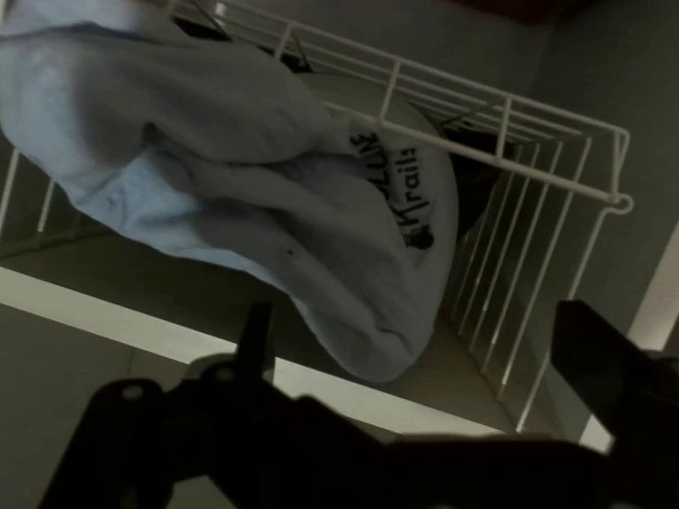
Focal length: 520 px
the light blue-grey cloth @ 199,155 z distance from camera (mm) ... 189
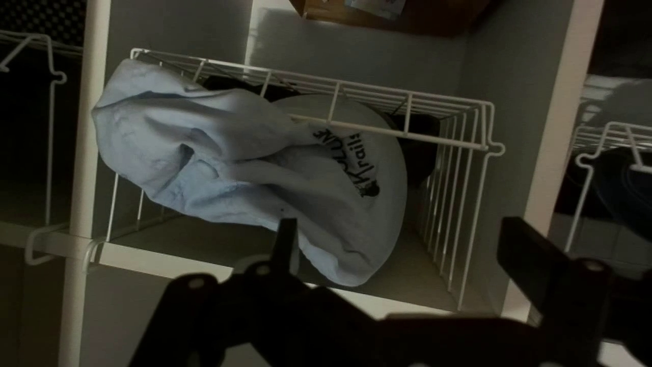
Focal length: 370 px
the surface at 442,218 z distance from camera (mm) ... 377
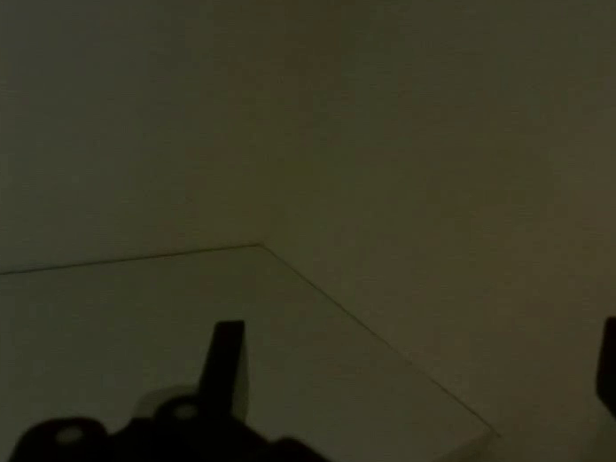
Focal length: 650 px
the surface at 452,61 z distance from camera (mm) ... 501
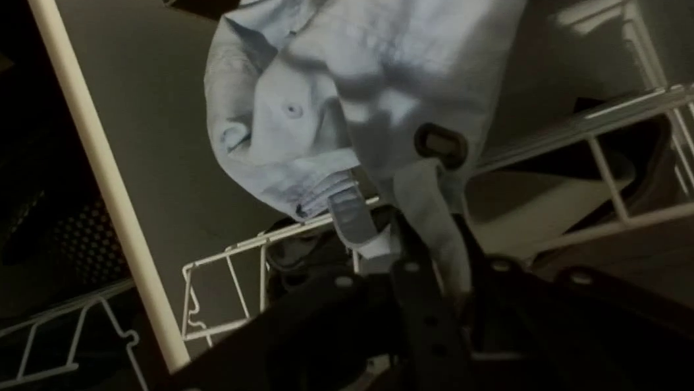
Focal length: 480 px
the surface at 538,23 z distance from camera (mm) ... 448
